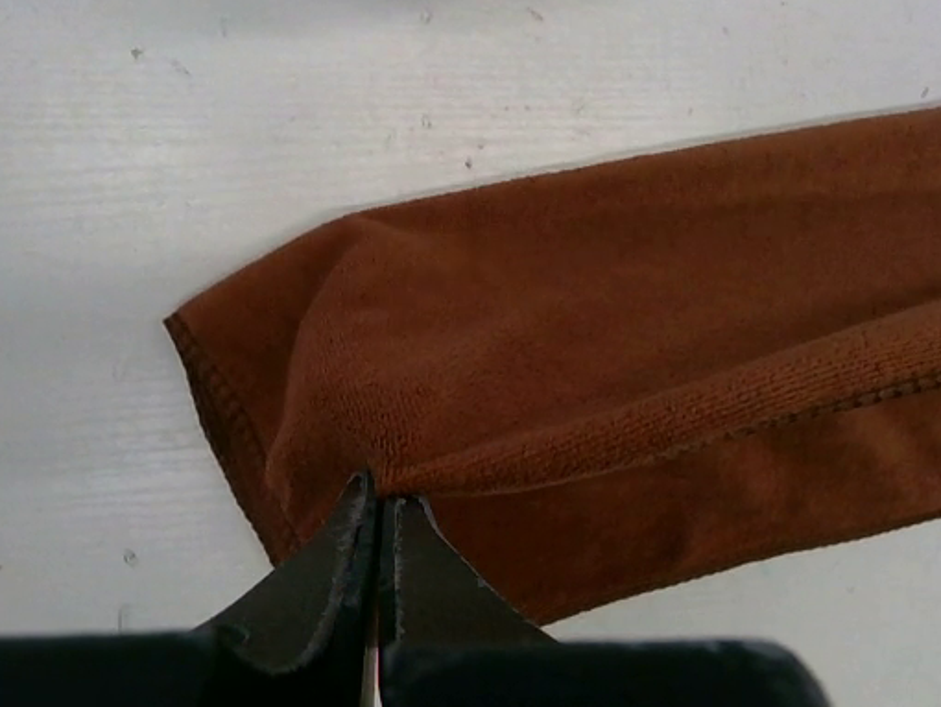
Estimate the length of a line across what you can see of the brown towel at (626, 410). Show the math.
Actual span ~ 15.1 cm
Edge pixels: (579, 169), (661, 584)
Span in the image = sqrt((661 - 579)**2 + (584 - 169)**2) = 423 px
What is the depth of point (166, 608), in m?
0.235
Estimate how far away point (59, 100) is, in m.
0.203
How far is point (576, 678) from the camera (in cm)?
3.2
